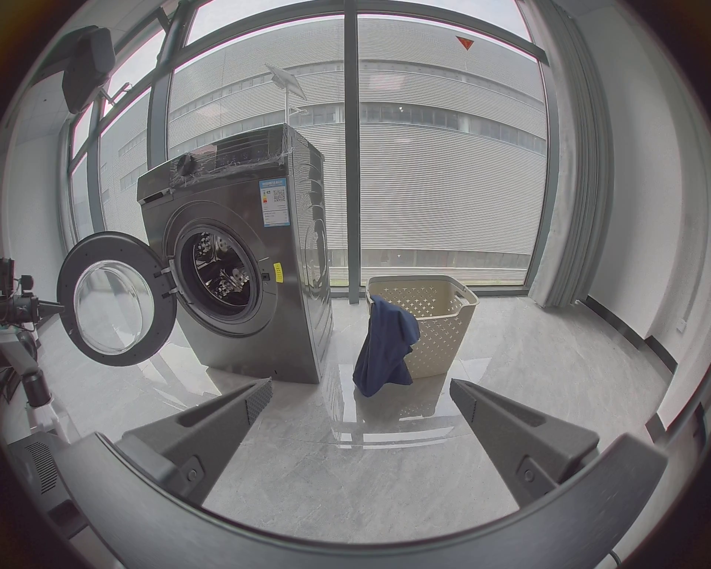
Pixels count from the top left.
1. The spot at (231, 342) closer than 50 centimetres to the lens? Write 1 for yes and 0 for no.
0
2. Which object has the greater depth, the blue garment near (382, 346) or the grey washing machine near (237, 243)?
blue garment
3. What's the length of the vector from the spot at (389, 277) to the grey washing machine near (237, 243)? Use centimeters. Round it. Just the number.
56
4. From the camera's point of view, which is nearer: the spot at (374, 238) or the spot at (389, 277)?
spot at (389, 277)
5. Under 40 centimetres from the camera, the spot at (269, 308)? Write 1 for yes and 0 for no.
0
